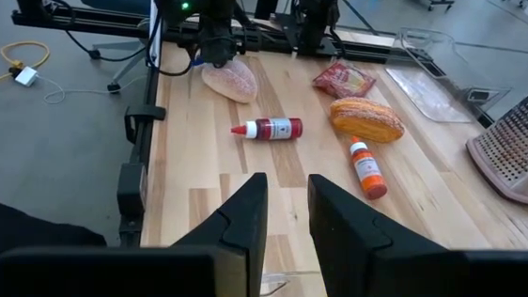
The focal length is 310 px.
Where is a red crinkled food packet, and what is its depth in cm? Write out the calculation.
Position in the image: (341, 81)
Opposite edges: (325, 71), (366, 93)
Size in pixels = √((366 − 325)² + (93 − 71)²) = 47 px
Physical size ≈ 10.3 cm
Depth = focal length × physical size / size in pixels = 310 × 10.3 / 47 = 67.9 cm
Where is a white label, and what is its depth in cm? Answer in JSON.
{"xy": [281, 131], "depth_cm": 50.2}
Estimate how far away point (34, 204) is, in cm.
120.8
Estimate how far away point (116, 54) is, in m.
2.043
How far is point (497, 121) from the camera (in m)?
0.561
